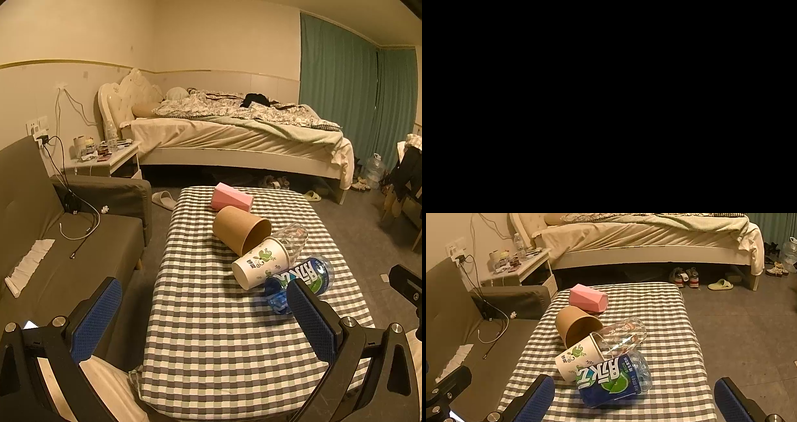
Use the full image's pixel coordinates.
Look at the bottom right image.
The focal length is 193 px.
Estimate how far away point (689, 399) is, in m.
0.293
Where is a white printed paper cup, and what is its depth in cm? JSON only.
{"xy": [576, 359], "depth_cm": 31.0}
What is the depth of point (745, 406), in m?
0.074
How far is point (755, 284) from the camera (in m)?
1.497
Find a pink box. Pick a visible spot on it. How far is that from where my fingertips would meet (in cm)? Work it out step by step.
Where the fingertips would meet: at (636, 374), depth ≈ 12.9 cm
Pink box: at (589, 298), depth ≈ 47.8 cm
Ahead = object depth - fingertip depth = 47.8 - 12.9 = 34.9 cm
Right of the fingertips ≈ -11.9 cm
Down from the fingertips ≈ -9.6 cm
Total distance = sqrt(ahead^2 + right^2 + down^2) = sqrt(34.9^2 + (-11.9)^2 + (-9.6)^2) = 38.1 cm
